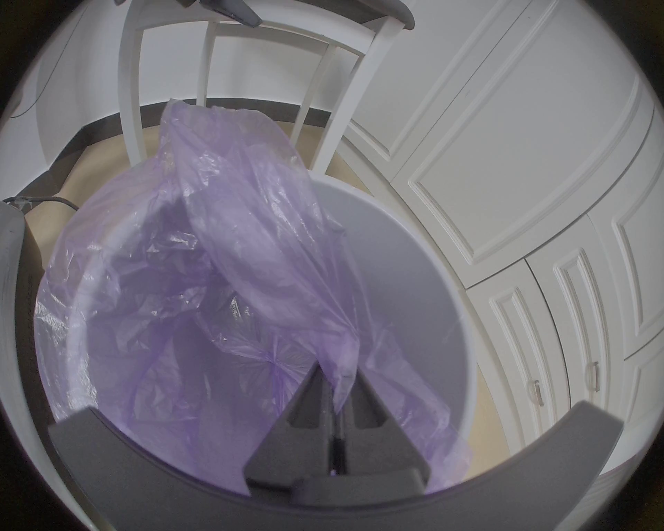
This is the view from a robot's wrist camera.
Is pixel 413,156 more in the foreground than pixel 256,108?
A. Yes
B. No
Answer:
A
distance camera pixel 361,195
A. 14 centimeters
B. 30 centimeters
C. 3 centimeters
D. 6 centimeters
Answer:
A
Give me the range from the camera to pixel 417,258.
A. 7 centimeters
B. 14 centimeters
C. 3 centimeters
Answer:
B
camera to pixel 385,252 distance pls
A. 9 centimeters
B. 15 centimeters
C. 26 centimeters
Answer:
B
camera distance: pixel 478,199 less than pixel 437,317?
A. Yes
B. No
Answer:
B
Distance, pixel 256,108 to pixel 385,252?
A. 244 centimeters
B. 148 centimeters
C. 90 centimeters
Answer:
C
